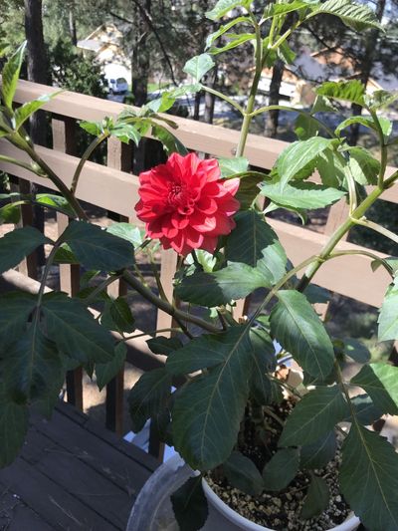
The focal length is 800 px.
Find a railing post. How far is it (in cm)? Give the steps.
Pixel: (115, 291)
Endpoints: (115, 430), (119, 141)
Span in pixels = √((119 - 115)² + (430 - 141)²) = 289 px
True span ≈ 67.5 cm
Depth = focal length · true span / span in pixels = 800 · 67.5 / 289 = 186.9 cm
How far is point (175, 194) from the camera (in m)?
0.97
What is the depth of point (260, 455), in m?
1.20
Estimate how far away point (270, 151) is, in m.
1.35
